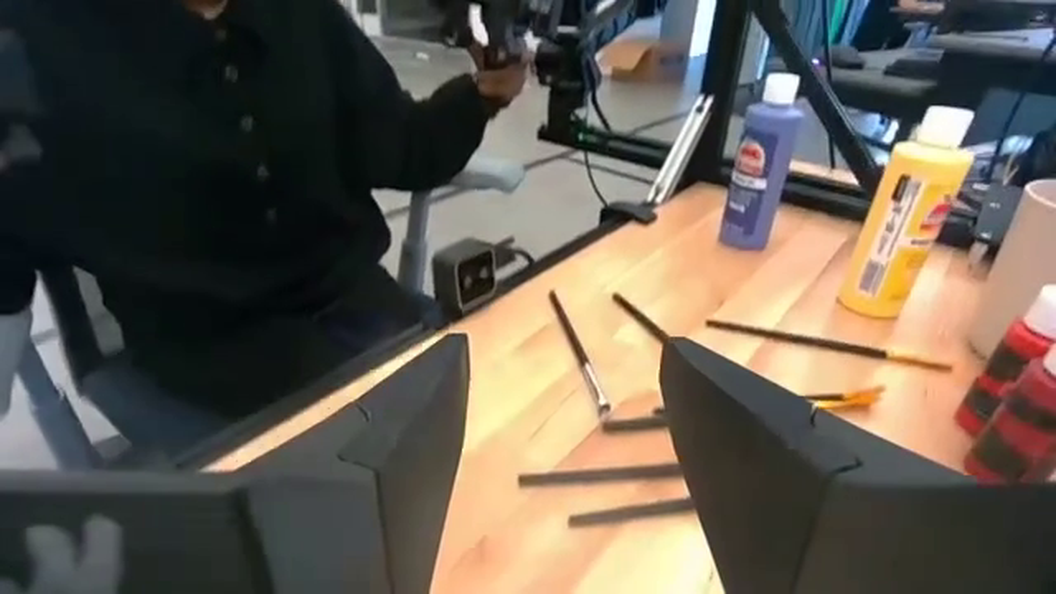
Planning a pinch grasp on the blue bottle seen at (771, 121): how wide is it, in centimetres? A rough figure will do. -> 5 cm
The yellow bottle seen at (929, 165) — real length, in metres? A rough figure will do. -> 0.16 m
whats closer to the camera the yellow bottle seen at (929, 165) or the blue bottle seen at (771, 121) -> the yellow bottle
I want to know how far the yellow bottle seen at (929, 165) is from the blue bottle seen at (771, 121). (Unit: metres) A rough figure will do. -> 0.14 m
